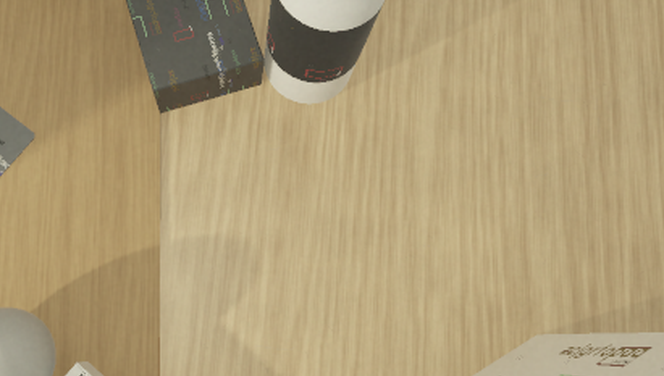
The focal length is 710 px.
the surface at (273, 7) ↔ the box at (191, 25) distance ... 3 inches.
3D distance between the surface at (325, 97) and the surface at (92, 71) ... 6 inches.
lens-to-surface at (273, 7) distance ... 15 inches.
the surface at (31, 317) compared to the surface at (325, 97), nearer ... The surface at (31, 317).
Euclidean the surface at (386, 273)–the surface at (218, 62) ... 7 inches.
the box at (191, 25) distance from lens ... 17 inches.
